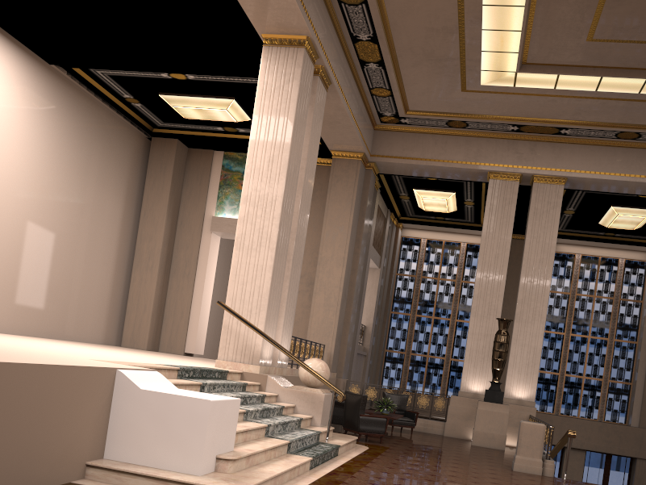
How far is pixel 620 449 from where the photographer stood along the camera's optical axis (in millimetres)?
21249

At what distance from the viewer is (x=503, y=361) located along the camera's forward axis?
49.6 ft

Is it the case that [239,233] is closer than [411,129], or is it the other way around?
[239,233]

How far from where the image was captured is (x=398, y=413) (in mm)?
15696

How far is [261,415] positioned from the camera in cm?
908

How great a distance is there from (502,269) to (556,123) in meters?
3.39

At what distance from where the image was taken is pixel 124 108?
17.1m

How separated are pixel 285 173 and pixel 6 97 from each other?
5.76 meters

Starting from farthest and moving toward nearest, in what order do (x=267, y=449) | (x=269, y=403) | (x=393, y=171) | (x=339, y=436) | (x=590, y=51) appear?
(x=393, y=171), (x=590, y=51), (x=339, y=436), (x=269, y=403), (x=267, y=449)

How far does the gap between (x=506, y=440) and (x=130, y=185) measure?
1101 cm

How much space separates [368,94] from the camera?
1619cm

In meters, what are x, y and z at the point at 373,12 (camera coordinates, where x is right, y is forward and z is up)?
(0.85, 12.65, 3.81)

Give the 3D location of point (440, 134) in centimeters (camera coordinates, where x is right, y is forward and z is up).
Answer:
(282, 1762, 255)

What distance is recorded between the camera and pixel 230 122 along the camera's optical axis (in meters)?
17.1

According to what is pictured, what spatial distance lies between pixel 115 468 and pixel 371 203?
13.3 metres

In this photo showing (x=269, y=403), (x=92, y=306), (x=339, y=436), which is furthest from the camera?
(x=92, y=306)

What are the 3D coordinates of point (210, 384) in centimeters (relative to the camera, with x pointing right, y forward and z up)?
(-142, 884, -178)

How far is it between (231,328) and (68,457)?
223 inches

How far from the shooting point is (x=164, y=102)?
16.5 meters

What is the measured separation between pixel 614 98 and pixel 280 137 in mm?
7261

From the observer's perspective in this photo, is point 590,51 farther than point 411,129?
No

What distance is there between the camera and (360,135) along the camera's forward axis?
1643 cm
